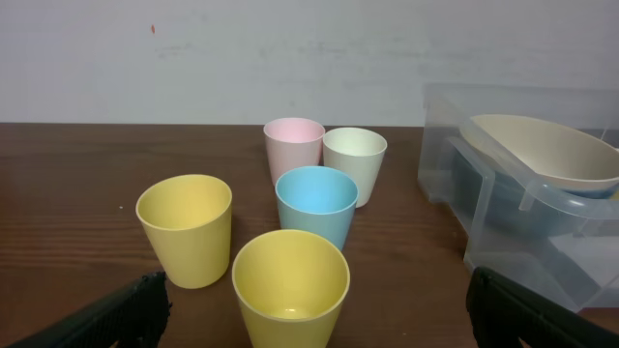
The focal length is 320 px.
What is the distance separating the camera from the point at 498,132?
427mm

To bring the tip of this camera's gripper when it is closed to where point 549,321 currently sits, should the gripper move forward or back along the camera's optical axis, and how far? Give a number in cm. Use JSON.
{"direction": "back", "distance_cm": 3.6}

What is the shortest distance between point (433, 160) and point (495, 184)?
12.6cm

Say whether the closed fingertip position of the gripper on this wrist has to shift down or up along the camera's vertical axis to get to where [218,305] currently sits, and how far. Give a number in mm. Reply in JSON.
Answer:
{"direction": "down", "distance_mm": 81}

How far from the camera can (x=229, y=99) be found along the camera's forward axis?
1.864 feet

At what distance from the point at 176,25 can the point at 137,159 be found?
22.1cm

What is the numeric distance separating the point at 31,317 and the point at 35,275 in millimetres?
51

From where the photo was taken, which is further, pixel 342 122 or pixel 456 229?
pixel 342 122

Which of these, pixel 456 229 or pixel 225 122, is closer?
pixel 456 229

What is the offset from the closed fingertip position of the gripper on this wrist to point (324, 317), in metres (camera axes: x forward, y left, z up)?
(0.086, -0.008, -0.049)

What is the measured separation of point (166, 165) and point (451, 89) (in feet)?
1.345

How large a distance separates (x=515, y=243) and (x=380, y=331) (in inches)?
5.42

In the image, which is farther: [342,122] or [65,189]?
[342,122]

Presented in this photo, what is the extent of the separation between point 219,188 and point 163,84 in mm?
360

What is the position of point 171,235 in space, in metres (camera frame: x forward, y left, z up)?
(0.234, 0.105, -0.045)

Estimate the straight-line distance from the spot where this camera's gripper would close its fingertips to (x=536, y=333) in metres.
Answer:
0.057

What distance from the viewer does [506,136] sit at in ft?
1.403

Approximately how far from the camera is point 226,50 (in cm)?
52.3

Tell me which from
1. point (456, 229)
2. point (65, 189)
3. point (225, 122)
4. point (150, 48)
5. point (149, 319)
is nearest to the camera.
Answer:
point (149, 319)

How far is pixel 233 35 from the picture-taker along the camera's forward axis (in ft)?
1.674

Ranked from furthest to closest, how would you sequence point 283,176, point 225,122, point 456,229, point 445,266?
point 225,122, point 456,229, point 445,266, point 283,176

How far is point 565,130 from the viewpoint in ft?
1.329

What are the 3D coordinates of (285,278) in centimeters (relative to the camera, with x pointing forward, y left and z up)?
(25.3, 2.1, -8.4)

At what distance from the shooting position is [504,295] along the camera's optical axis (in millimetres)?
70

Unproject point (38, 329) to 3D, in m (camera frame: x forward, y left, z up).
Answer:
(0.250, 0.221, -0.124)

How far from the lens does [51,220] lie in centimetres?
35.6

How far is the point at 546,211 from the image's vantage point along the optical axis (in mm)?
223
